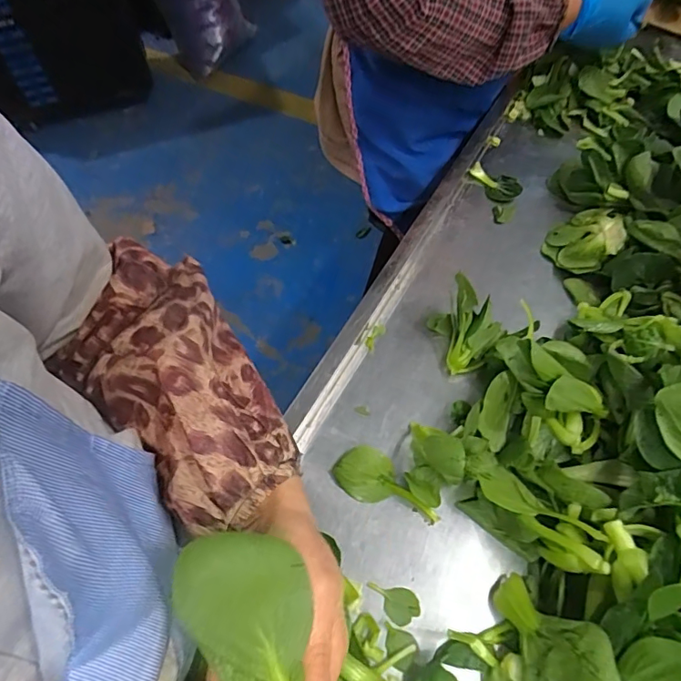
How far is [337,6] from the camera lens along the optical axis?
49.0cm

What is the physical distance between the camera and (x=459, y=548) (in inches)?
16.54

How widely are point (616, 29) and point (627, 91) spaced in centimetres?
12.5

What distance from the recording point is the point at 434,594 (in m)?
0.402

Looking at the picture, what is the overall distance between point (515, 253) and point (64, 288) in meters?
0.453

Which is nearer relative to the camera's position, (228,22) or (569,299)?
(569,299)

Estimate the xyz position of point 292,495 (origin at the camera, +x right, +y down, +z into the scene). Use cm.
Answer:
(-2.8, 9.0, 29.7)

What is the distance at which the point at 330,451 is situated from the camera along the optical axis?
45.9cm

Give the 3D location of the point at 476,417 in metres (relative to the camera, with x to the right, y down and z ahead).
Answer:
(0.115, 0.065, 0.436)

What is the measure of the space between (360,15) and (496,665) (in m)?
0.558

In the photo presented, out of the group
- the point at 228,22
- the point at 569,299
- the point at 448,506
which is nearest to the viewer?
the point at 448,506

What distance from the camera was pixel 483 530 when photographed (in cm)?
42.8

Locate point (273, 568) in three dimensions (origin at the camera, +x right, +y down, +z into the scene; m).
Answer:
(-0.030, 0.104, 0.235)

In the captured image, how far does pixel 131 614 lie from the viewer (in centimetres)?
24.8

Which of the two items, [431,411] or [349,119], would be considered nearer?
[431,411]

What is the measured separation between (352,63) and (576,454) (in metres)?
0.499

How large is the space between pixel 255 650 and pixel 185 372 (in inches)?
5.89

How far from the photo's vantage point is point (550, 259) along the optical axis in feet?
1.868

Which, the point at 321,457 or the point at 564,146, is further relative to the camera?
the point at 564,146

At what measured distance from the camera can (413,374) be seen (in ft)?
1.637

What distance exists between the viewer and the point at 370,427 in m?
0.470

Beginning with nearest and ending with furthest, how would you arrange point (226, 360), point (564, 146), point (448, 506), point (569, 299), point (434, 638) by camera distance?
point (226, 360) → point (434, 638) → point (448, 506) → point (569, 299) → point (564, 146)

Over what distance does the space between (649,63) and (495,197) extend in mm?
388
